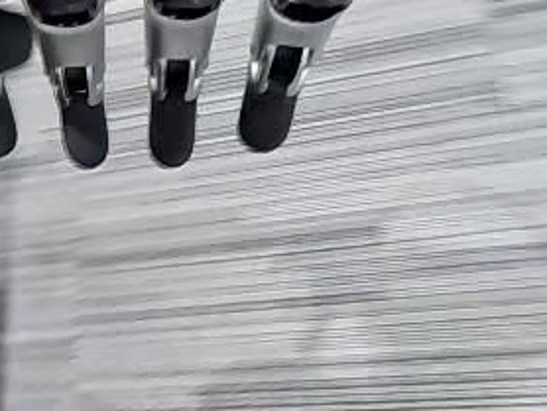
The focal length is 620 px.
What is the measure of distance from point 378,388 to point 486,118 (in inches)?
11.73

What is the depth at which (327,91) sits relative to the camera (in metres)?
0.760

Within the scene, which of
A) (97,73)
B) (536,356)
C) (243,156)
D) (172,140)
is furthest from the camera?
(243,156)

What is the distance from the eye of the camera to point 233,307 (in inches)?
26.37

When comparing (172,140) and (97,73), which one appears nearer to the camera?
(97,73)

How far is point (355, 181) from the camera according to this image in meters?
0.713

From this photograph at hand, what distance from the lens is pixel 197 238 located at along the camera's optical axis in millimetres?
704

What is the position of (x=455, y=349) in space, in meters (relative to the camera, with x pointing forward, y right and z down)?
(0.630, 0.166, 0.137)

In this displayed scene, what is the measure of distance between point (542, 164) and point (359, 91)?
19.4 cm

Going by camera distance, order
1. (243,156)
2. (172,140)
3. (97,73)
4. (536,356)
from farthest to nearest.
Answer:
(243,156), (536,356), (172,140), (97,73)

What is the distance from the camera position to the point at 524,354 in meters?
0.624

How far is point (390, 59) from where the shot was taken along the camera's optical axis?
767 millimetres

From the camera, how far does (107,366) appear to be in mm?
656

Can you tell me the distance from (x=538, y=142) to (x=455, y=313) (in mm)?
191

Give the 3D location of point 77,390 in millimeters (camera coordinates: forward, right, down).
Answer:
(647, -213, 204)

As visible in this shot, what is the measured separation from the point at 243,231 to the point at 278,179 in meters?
0.070

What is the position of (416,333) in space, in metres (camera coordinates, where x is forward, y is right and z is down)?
(0.639, 0.134, 0.125)

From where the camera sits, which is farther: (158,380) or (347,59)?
(347,59)

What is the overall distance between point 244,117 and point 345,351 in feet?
1.592

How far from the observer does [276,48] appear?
0.154 m

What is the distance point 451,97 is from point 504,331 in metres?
0.252

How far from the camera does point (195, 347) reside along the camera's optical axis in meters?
0.656
